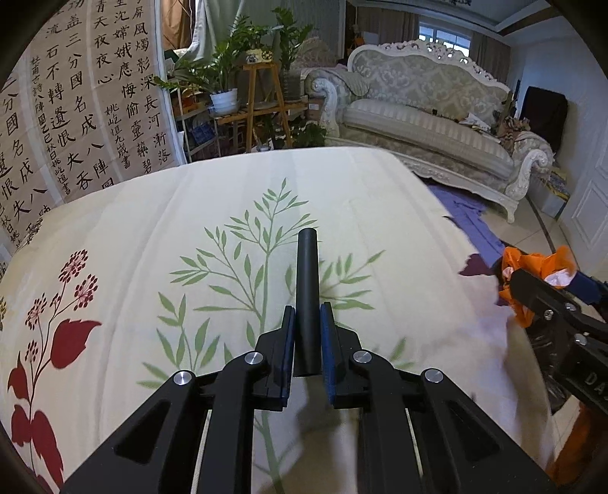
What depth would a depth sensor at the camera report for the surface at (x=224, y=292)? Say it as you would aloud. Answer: sixteen centimetres
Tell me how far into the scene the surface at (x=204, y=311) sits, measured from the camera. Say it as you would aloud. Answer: fifteen centimetres
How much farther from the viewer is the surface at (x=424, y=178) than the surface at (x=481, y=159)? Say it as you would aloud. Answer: thirty-seven centimetres
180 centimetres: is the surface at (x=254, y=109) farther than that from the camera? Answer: no
